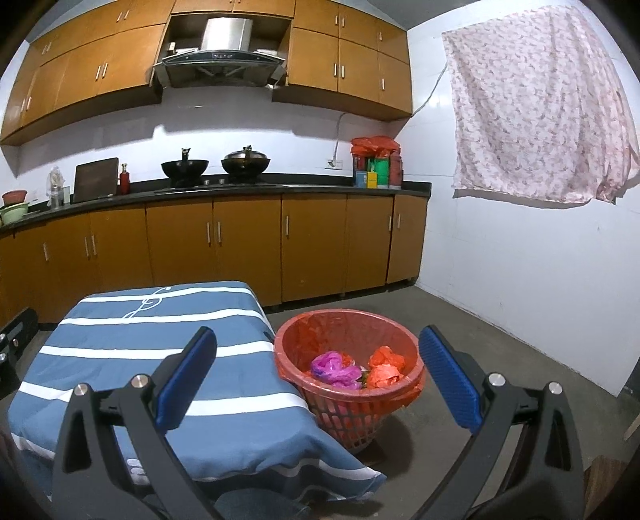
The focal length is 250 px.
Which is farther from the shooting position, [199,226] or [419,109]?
[419,109]

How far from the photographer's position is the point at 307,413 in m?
0.282

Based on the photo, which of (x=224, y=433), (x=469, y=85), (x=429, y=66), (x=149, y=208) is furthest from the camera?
(x=429, y=66)

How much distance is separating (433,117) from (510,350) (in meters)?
1.748

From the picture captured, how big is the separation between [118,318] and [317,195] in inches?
47.11

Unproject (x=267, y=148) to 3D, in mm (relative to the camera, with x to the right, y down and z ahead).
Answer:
(-392, -864, 1723)

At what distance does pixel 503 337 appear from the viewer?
45.72 inches

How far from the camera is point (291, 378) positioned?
34.0 cm

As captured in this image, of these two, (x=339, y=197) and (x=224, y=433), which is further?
(x=339, y=197)

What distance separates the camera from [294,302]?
1622 millimetres

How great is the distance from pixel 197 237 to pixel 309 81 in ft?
4.093

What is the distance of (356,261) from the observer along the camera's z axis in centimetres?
164.5

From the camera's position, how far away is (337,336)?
564 mm

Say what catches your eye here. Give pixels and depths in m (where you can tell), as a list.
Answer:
- grey concrete floor [500, 360]: 0.966 m
- pink floral cloth [536, 104]
- round red plastic lattice basket [292, 340]: 0.481 m
- crumpled purple plastic bag [334, 368]: 0.446 m
- crumpled orange-red plastic bag [384, 368]: 0.386 m

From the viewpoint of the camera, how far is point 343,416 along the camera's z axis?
0.326 metres

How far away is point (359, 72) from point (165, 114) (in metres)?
1.487

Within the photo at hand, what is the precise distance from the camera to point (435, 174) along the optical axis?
1665 mm

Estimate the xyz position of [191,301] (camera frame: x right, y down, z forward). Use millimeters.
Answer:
(-320, 103, 553)
